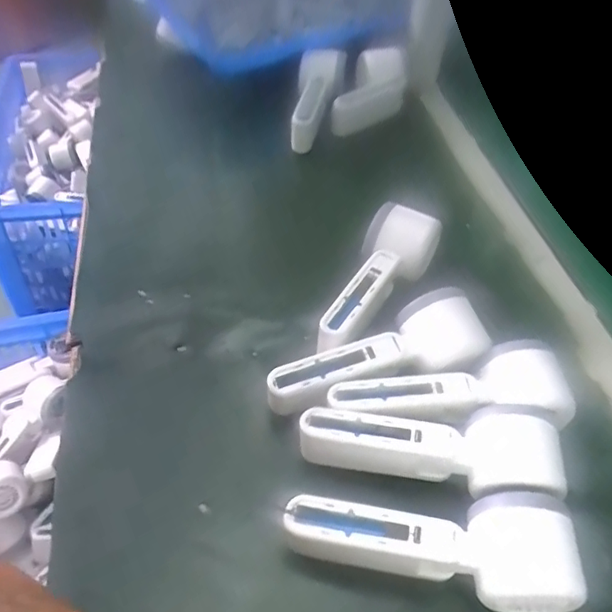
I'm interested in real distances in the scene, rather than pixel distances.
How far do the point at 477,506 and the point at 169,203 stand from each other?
40.8 centimetres

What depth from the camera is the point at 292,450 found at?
39.5 centimetres

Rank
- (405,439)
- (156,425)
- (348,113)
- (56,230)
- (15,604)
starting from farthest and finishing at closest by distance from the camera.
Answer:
(56,230)
(348,113)
(156,425)
(405,439)
(15,604)

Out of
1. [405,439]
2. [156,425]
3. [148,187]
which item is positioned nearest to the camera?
[405,439]

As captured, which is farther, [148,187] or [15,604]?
[148,187]

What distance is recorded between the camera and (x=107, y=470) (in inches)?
14.88

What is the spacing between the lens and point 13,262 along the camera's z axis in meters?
1.023

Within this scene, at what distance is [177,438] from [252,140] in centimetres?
35.3

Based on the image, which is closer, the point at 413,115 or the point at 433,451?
the point at 433,451

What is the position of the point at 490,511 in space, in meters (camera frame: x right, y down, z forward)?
(0.108, 0.120, 0.328)

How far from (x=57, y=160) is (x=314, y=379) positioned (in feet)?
2.914

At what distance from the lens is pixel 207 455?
393 millimetres

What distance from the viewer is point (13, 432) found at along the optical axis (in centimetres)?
72.7

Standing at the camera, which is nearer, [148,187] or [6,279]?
[148,187]

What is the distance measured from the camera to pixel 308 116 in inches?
23.91

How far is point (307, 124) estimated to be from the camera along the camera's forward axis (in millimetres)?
607

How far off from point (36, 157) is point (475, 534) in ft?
3.497

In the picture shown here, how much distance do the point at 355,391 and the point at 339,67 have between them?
42.7 cm

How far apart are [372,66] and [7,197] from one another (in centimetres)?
71.7

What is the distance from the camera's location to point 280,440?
0.400 meters

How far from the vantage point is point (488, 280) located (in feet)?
1.763

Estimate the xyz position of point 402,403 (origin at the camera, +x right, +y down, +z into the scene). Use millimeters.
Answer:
(65, 66, 377)

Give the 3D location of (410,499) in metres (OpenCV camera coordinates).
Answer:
(0.071, 0.131, 0.381)
